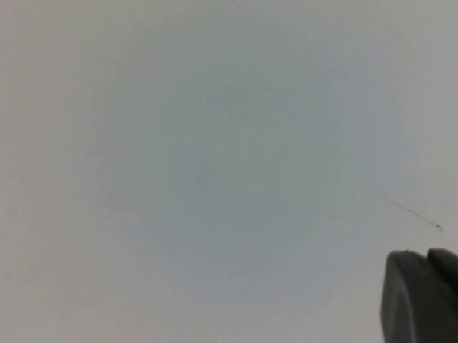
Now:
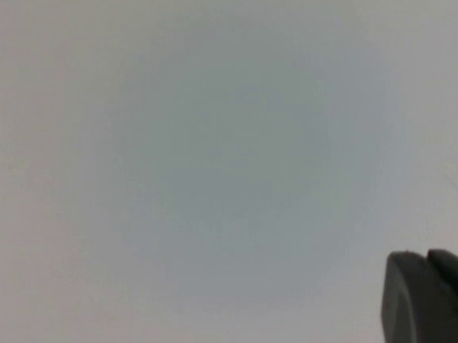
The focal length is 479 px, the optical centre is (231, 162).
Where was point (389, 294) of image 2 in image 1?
on the gripper
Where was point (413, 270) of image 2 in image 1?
on the gripper
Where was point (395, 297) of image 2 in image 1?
on the gripper
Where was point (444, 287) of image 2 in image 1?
on the gripper
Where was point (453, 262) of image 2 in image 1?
on the gripper
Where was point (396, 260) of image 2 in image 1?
on the gripper
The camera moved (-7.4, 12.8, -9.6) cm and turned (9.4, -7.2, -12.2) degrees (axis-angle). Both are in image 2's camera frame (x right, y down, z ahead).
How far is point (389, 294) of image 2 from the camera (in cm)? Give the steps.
In image 1: it moves with the camera, so can't triangulate
Depth ≈ 11.0 cm
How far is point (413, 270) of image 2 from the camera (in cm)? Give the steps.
In image 1: it moves with the camera, so can't triangulate
Depth ≈ 9.8 cm
